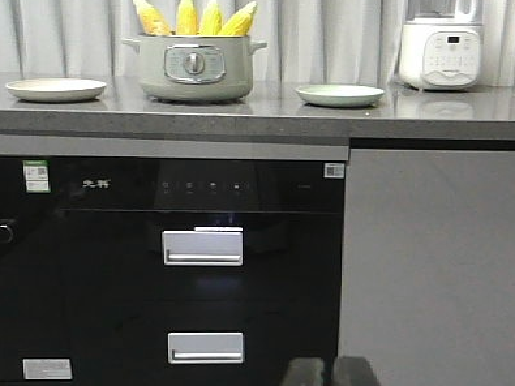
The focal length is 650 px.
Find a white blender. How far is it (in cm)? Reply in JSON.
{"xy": [442, 29], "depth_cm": 161.3}
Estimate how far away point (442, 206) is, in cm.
133.6
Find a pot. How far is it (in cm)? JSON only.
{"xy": [181, 68], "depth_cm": 129.0}
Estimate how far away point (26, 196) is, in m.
1.289
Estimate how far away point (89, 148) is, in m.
1.260
